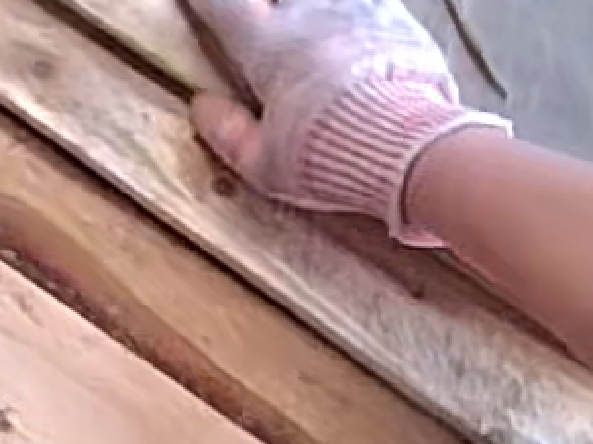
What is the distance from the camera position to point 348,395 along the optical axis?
1.843 ft

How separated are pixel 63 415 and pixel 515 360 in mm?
217

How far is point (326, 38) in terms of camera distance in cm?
53.3

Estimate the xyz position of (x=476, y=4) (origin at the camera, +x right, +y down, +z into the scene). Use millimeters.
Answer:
(361, -434, 2396)

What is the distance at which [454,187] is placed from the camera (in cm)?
46.4

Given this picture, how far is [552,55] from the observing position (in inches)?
93.29

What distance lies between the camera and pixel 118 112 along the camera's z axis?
0.581 meters

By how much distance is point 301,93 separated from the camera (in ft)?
1.695

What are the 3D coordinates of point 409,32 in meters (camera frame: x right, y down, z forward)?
(0.052, -0.087, 0.549)

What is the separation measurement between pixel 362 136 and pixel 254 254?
9.5 centimetres

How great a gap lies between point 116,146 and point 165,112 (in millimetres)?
30

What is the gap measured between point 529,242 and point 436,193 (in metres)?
0.049

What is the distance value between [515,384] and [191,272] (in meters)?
0.164

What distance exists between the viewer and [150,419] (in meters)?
0.562

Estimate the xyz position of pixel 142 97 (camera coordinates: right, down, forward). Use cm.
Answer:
(-7.6, -6.1, 58.6)

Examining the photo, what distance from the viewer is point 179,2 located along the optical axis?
0.577 metres

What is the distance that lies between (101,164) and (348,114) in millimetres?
133

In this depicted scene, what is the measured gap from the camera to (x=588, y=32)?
235.0 cm
